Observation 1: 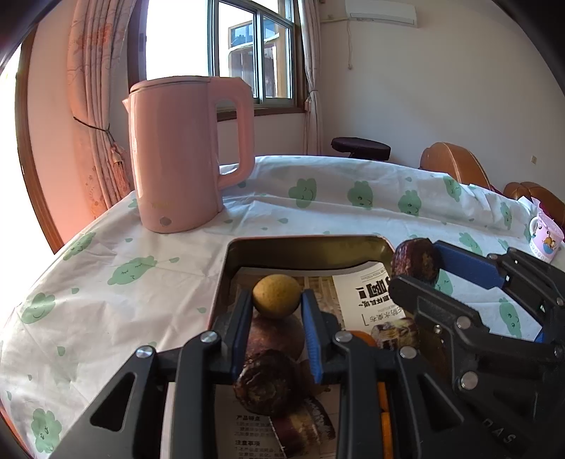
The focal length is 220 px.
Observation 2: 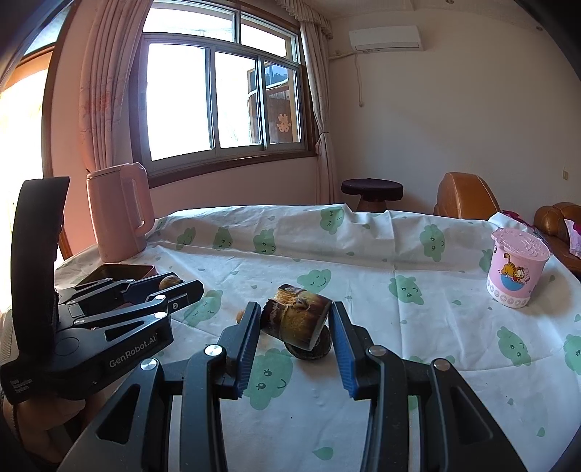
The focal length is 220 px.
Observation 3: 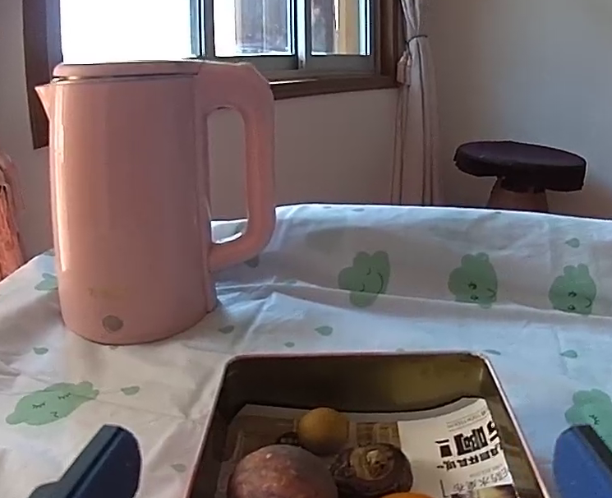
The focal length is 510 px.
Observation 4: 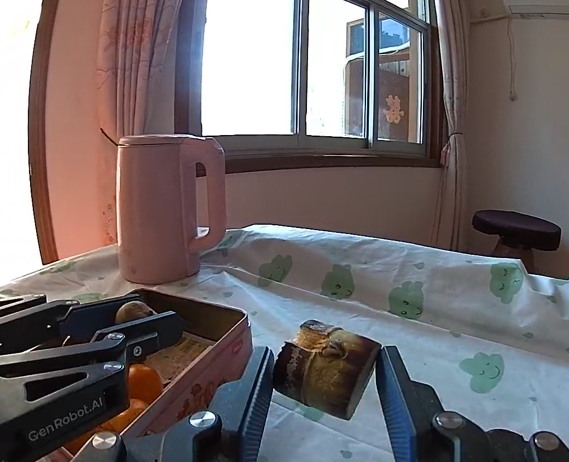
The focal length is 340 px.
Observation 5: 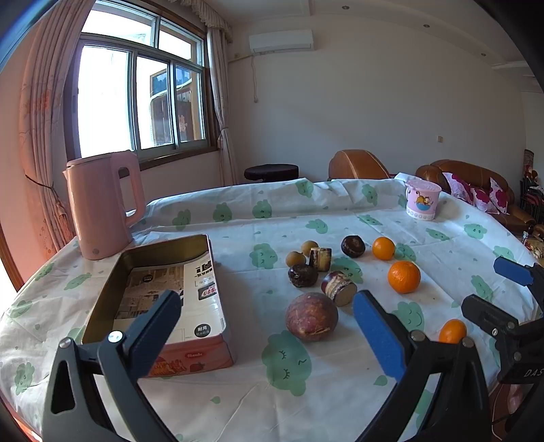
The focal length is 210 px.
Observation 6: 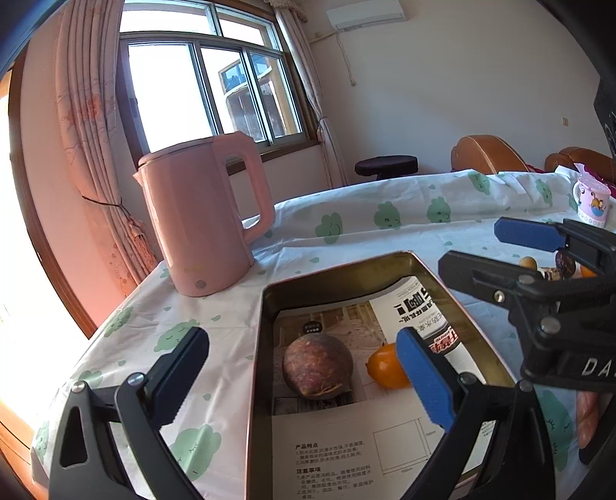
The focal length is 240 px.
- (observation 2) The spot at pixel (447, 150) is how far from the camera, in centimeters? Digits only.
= 168.8
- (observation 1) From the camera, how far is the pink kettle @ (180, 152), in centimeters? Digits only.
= 23.9
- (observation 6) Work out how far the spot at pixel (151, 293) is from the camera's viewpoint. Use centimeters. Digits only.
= 32.3
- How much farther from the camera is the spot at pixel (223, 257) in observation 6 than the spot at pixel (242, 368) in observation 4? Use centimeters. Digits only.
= 4.7
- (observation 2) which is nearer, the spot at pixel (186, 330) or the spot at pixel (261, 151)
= spot at pixel (186, 330)
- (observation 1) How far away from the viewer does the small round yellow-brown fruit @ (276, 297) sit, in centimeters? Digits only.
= 10.9
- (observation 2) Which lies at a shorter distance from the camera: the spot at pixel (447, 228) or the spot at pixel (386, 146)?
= spot at pixel (447, 228)
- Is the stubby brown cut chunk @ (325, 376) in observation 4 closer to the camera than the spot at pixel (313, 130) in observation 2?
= yep
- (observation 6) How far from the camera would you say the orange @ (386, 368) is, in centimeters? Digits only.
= 13.3
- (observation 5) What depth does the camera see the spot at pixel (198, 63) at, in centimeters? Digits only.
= 175.1
